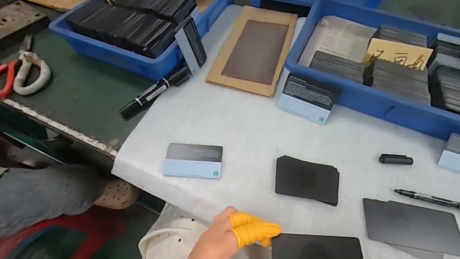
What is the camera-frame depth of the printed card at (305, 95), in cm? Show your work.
Edge pixels: (284, 83), (335, 103)
Actual size across the view ≈ 9.3 cm
Size in pixels = √((335 − 284)² + (103 − 83)²) = 55 px
Focal length ≈ 220 px
Distance = focal length × actual size / size in pixels = 220 × 9.3 / 55 = 37.2 cm
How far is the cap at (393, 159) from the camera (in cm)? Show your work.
Edge pixels: (378, 158), (413, 160)
Actual size across the view ≈ 5.4 cm
Size in pixels = √((413 − 378)² + (160 − 158)²) = 35 px
Distance = focal length × actual size / size in pixels = 220 × 5.4 / 35 = 33.9 cm
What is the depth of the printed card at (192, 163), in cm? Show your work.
Edge pixels: (164, 160), (221, 164)
Actual size across the view ≈ 8.7 cm
Size in pixels = √((221 − 164)² + (164 − 160)²) = 57 px
Distance = focal length × actual size / size in pixels = 220 × 8.7 / 57 = 33.6 cm
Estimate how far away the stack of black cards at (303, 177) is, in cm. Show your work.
Edge pixels: (275, 173), (338, 187)
Actual size across the view ≈ 9.5 cm
Size in pixels = √((338 − 275)² + (187 − 173)²) = 65 px
Distance = focal length × actual size / size in pixels = 220 × 9.5 / 65 = 32.2 cm
